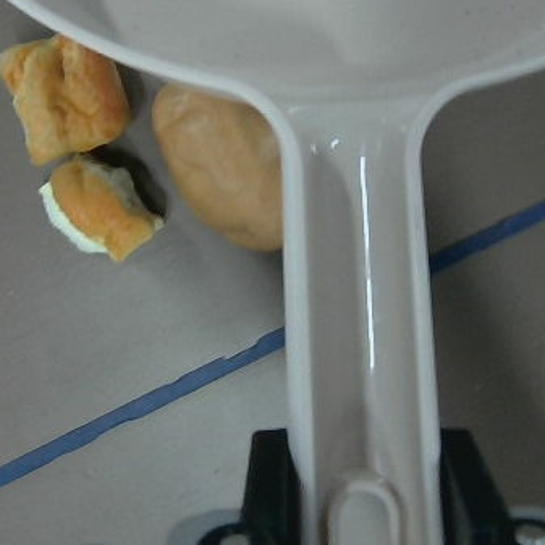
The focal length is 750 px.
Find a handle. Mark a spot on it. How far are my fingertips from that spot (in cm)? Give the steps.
Where the fingertips would meet: at (360, 480), depth ≈ 16.0 cm
Handle: at (359, 338), depth ≈ 15.9 cm
Forward = object depth - fingertip depth = 15.9 - 16.0 = -0.1 cm
Right of the fingertips ≈ 0.0 cm
Down from the fingertips ≈ -3.0 cm
Total distance = √(forward² + right² + down²) = √((-0.1)² + 0.0² + (-3.0)²) = 3.0 cm
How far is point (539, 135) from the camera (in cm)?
38.9
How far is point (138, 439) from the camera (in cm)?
40.1
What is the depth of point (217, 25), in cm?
22.5
